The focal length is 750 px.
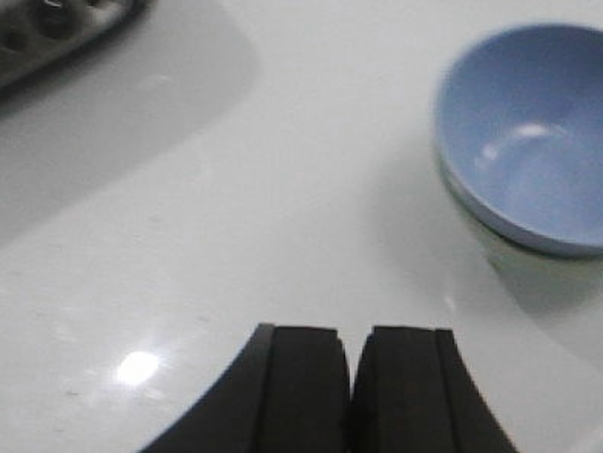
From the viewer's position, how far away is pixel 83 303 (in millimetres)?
434

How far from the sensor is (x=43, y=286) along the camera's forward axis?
0.446 m

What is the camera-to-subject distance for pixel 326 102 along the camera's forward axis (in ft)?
1.597

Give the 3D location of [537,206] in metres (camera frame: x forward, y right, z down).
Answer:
(0.395, 0.127, -0.011)

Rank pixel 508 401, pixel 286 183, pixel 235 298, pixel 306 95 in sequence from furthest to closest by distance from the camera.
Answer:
pixel 306 95 → pixel 286 183 → pixel 235 298 → pixel 508 401

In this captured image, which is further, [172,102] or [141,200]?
[172,102]

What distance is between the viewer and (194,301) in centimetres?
42.2

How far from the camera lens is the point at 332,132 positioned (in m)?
0.472

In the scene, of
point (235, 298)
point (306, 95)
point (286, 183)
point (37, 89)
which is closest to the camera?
point (235, 298)

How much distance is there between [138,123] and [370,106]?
0.502 feet

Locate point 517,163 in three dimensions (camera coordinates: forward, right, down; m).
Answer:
(0.410, 0.120, -0.035)

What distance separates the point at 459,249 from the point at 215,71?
8.55 inches

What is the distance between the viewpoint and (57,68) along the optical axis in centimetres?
51.6

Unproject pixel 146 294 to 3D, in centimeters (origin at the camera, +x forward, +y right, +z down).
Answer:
(42.9, -8.6, 3.8)

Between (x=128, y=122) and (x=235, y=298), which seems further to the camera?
(x=128, y=122)

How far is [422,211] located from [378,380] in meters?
0.334

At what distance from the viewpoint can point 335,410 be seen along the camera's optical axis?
0.308ft

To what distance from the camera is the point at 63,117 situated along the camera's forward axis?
1.695 feet

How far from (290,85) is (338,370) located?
0.413 meters

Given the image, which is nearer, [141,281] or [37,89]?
[141,281]

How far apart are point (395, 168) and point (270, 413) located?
36.4 cm

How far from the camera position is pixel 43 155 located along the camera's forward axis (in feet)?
1.644
